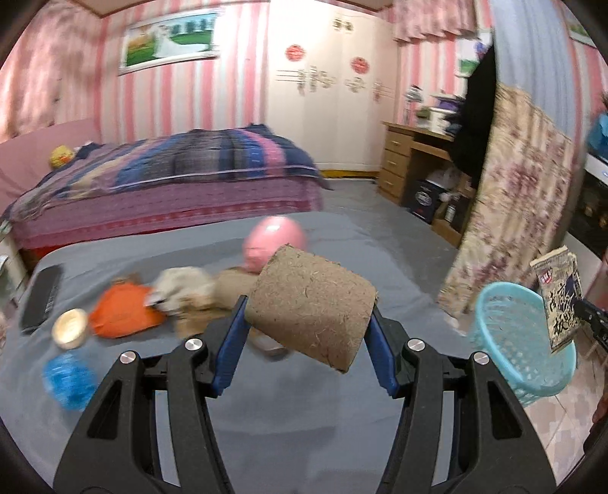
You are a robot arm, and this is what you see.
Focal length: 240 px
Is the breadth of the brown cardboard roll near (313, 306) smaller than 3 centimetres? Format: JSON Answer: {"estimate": false}
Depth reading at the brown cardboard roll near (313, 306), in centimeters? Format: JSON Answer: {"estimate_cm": 10.4}
